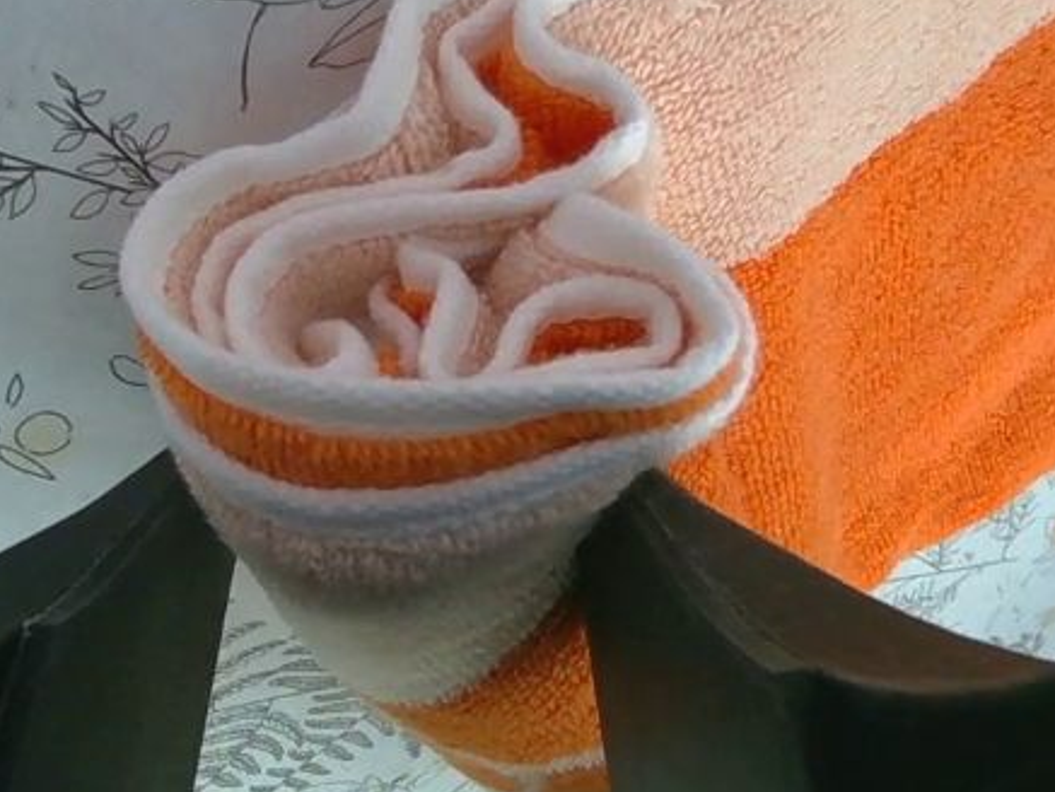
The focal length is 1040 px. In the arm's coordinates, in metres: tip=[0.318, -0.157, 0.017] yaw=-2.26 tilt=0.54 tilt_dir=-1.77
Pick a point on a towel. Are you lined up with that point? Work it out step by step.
Towel: at (812, 177)
Where the gripper would land: (404, 444)
Offset right in the picture ≈ 0.064 m
Offset up in the picture ≈ 0.031 m
Picture right, in the arm's axes = (cos(yaw), sin(yaw)) = (cos(-2.26), sin(-2.26)) = (-0.636, -0.772)
Picture up, in the arm's axes = (-sin(yaw), cos(yaw)) = (0.772, -0.636)
Move = offset right * picture right + offset up * picture up = 0.064 * (-0.636, -0.772) + 0.031 * (0.772, -0.636) = (-0.017, -0.069) m
Target = tip + move = (0.318, -0.157) + (-0.017, -0.069) = (0.301, -0.226) m
Length of the move = sqrt((-0.017)^2 + (-0.069)^2) = 0.071 m
Lined up (within 0.02 m)? 0.071 >= 0.02, so no
